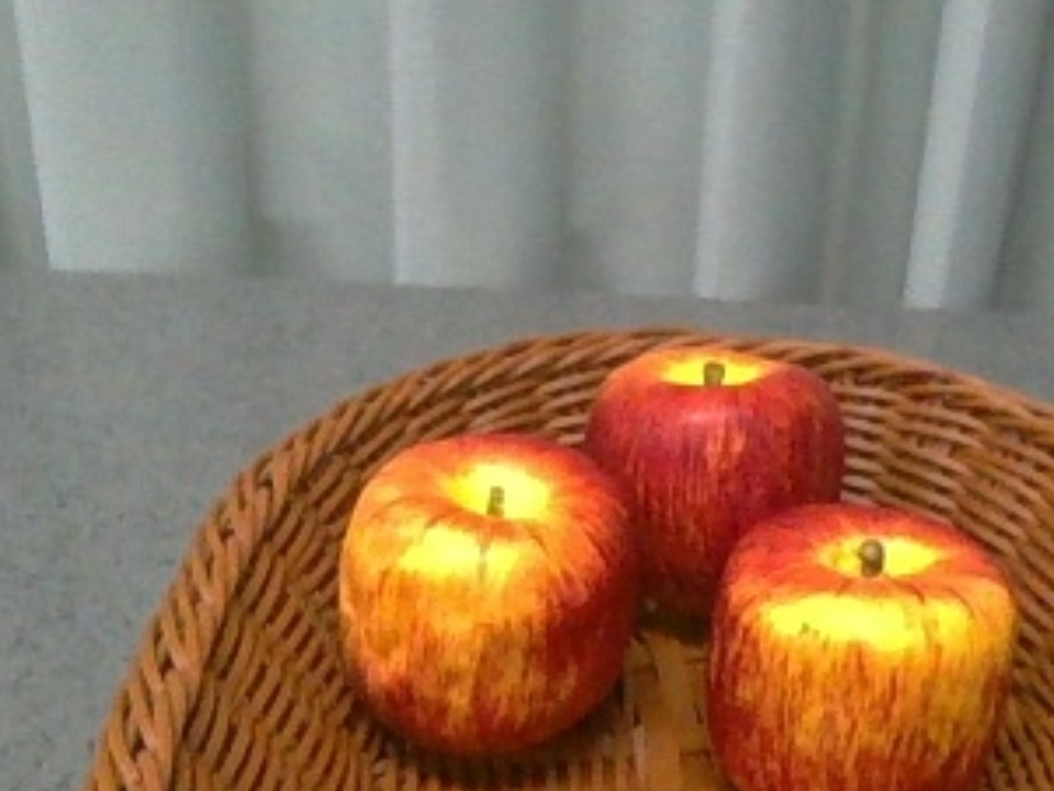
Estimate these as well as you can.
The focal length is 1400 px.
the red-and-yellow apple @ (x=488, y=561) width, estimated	64mm
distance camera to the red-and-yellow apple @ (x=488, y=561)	292mm
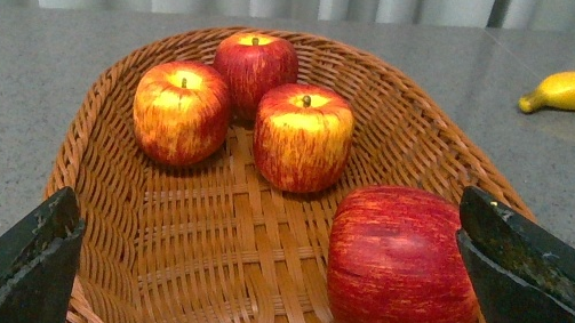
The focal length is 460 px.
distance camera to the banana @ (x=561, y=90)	434mm
